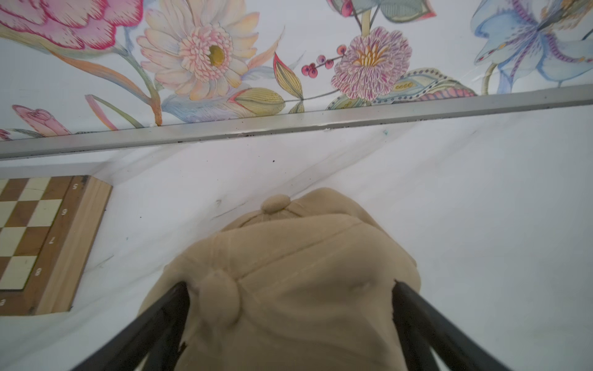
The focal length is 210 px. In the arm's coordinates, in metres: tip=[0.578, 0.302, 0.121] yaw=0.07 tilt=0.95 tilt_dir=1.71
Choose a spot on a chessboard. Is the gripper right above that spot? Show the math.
Chessboard: at (52, 209)
Going straight down, the gripper lands at: (301, 295)
Error right in the picture ≈ -0.234 m
Error up in the picture ≈ 0.066 m
Picture right, in the arm's axes = (cos(yaw), sin(yaw)) = (cos(0.07), sin(0.07)) = (0.998, 0.070)
Picture up, in the arm's axes = (-sin(yaw), cos(yaw)) = (-0.070, 0.998)
Move = error right × picture right + error up × picture up = -0.234 × (0.998, 0.070) + 0.066 × (-0.070, 0.998) = (-0.238, 0.049) m
New position = tip + move = (0.578, 0.302) + (-0.238, 0.049) = (0.340, 0.351) m
Length of the move = √((-0.238)² + 0.049²) = 0.243 m
Lined up (within 0.02 m)? 0.243 ≥ 0.02, so no
